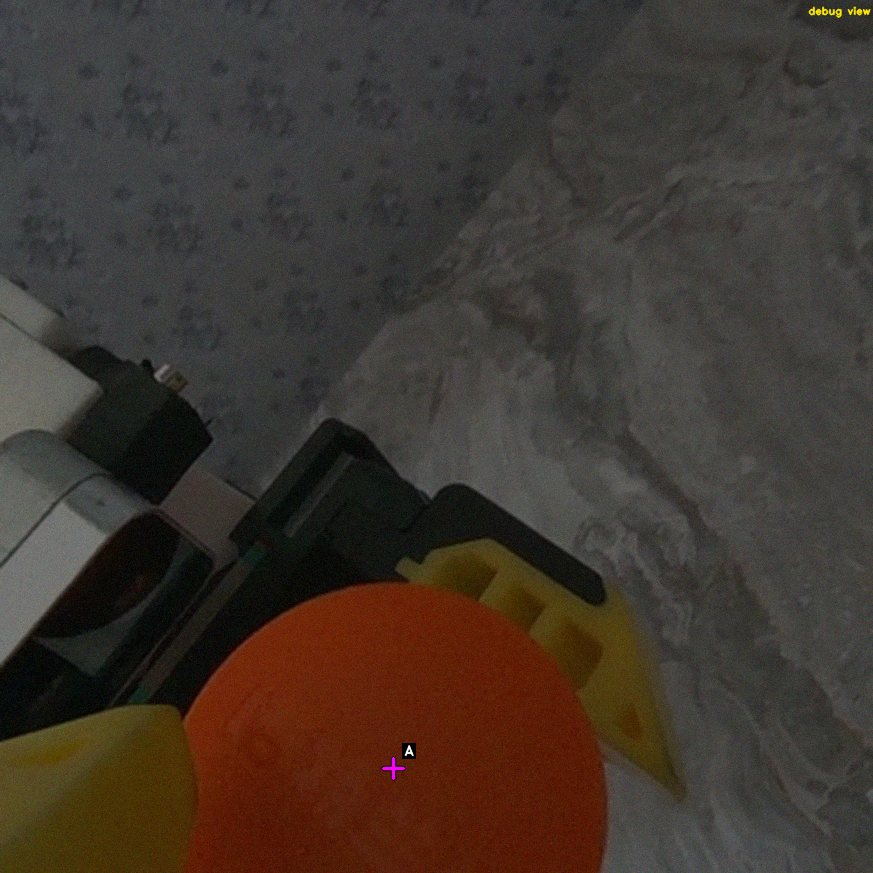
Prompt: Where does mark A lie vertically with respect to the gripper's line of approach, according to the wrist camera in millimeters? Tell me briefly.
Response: It's 6 mm down.

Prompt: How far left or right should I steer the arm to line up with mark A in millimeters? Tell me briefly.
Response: About 18 mm left.

